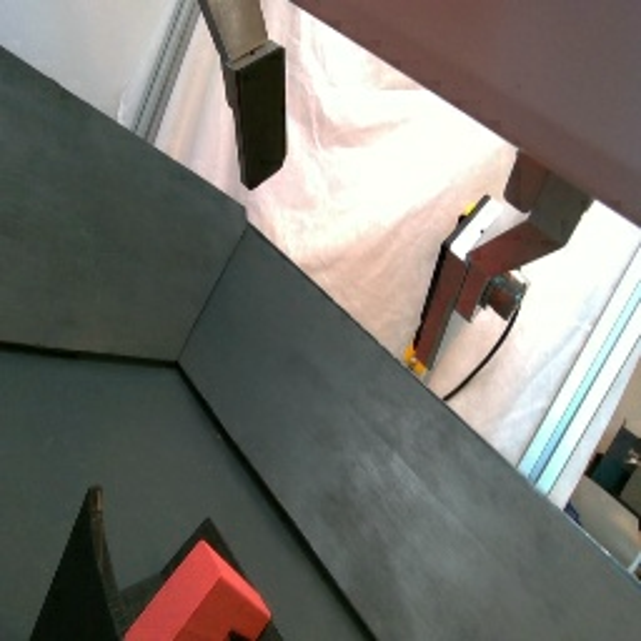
depth to the point at (411, 174) ... 58.9 cm.
the point at (56, 339) depth (from camera) ... 36.5 cm.
the point at (58, 504) / the point at (391, 479) distance ... 29.2 cm.
the point at (391, 479) depth from viewpoint ... 40.5 cm.
closest to lens, the point at (284, 219) or the point at (91, 592) ... The point at (91, 592).
the point at (58, 504) depth (from camera) ... 26.0 cm.
straight-line distance the point at (56, 339) to the point at (91, 592) ... 25.2 cm.
the point at (284, 219) / the point at (411, 174) distance ... 22.4 cm.
